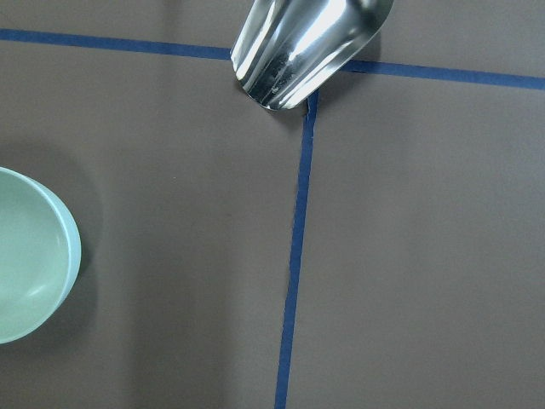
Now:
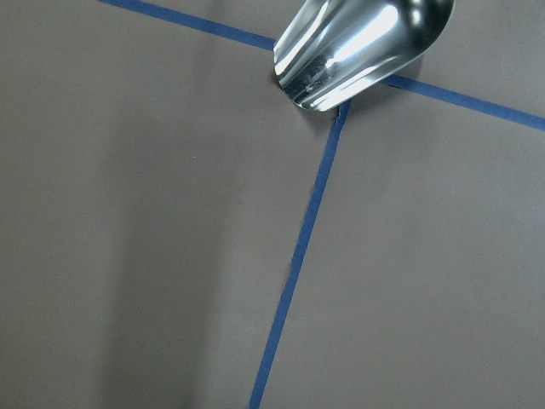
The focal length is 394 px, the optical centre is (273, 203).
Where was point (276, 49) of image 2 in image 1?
[233, 57]
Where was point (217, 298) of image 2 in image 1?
[222, 315]
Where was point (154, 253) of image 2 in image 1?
[151, 281]
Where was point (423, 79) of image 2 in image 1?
[385, 59]
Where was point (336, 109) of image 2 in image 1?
[305, 104]
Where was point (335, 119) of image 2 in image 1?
[305, 115]
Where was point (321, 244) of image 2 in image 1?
[316, 242]
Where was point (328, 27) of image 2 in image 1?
[280, 26]
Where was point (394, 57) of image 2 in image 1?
[351, 41]
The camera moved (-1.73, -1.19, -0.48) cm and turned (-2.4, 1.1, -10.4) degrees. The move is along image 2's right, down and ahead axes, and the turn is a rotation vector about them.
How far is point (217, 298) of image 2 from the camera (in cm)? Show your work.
In image 1: (222, 315)
Lens distortion: small
With the camera's turn undone = (222, 315) rotated by (2.4, -1.1, 10.4) degrees = (197, 286)
Parallax in x = 197 - 217 = -20 px
Pixels from centre = 197 - 273 = -76 px
Depth = (focal length * move right - pixels from centre * move ahead) / parallax = (394 * (-1.73) - (-76) * (-0.48)) / (-20) = (-681.62 - 36.48) / (-20) = -718.1 / (-20) = 35.9 cm
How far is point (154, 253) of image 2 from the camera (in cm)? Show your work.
In image 1: (151, 281)
Lens distortion: small
With the camera's turn undone = (151, 281) rotated by (2.4, -1.1, 10.4) degrees = (133, 241)
Parallax in x = 133 - 154 = -21 px
Pixels from centre = 133 - 273 = -140 px
Depth = (focal length * move right - pixels from centre * move ahead) / parallax = (394 * (-1.73) - (-140) * (-0.48)) / (-21) = (-681.62 - 67.2) / (-21) = -748.82 / (-21) = 35.7 cm
